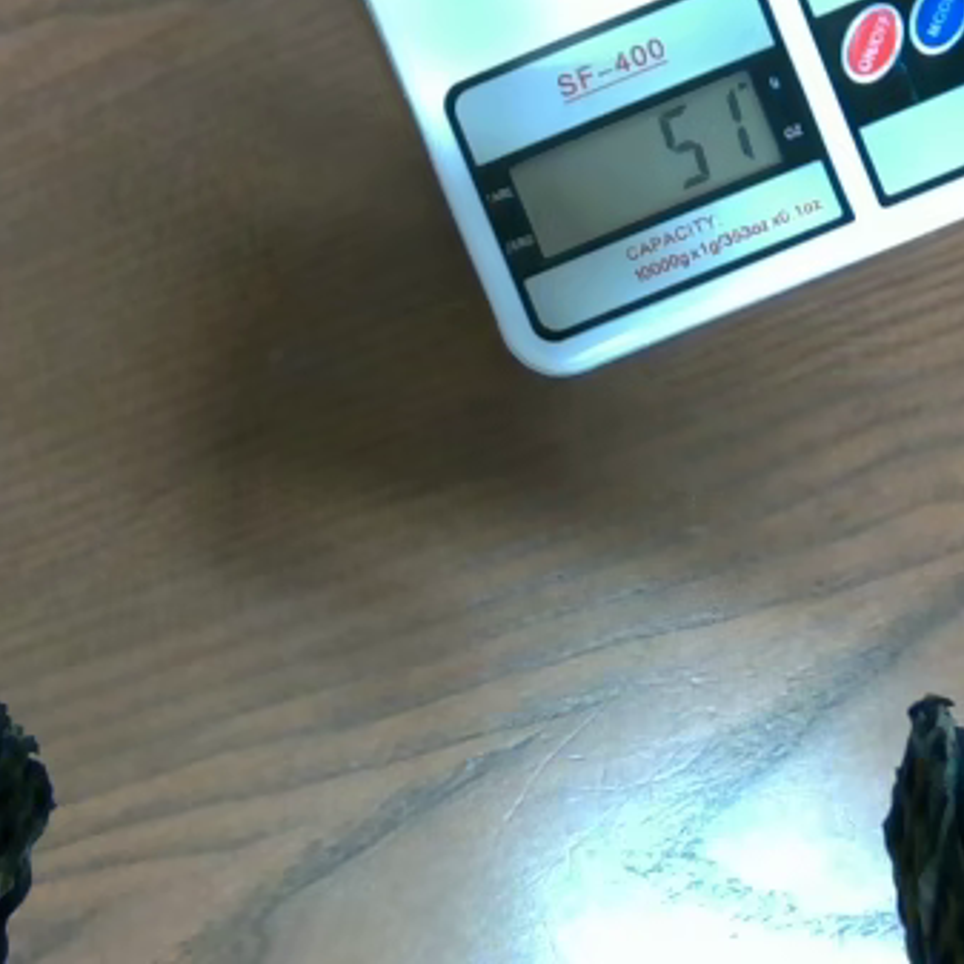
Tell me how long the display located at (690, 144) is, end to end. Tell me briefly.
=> Probably 5.1 cm.
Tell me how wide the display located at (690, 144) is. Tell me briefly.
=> Approximately 2.0 cm.
